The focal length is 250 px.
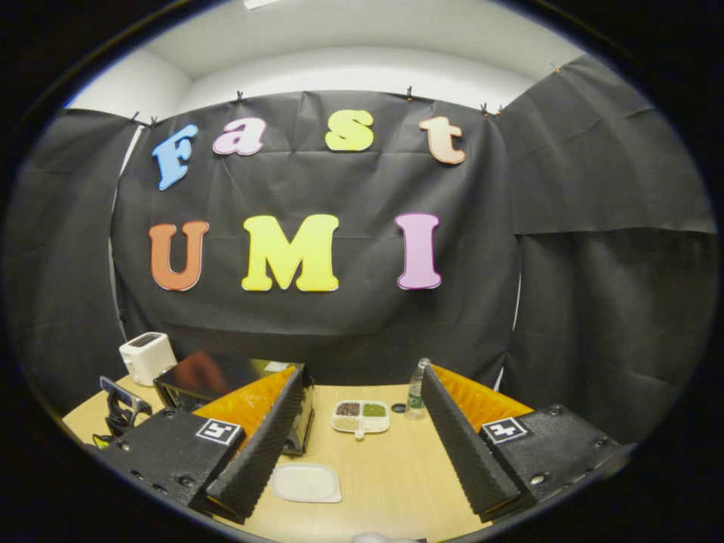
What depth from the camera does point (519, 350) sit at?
797 mm

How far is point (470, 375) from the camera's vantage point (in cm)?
88.2

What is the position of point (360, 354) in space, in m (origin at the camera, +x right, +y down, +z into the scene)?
(-0.006, 0.352, 0.852)

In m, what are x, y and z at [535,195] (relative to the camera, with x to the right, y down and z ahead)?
(0.683, -0.343, 0.723)

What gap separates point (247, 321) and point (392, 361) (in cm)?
56.9

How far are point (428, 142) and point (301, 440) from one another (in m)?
1.234

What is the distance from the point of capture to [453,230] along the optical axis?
863 mm

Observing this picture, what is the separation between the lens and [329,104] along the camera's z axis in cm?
84.6

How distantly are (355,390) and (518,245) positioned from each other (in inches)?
36.25

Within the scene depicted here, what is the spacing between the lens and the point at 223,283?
777 millimetres

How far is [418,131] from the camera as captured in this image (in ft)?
2.851

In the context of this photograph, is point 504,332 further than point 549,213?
Yes

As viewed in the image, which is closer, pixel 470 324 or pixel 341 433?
pixel 341 433

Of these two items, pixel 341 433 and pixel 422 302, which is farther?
pixel 422 302

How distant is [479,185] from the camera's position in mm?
873

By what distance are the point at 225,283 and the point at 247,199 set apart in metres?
0.363

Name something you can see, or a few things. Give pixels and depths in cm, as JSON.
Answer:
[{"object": "divided snack dish", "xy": [361, 417], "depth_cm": 58.0}]

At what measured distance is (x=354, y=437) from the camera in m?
0.501
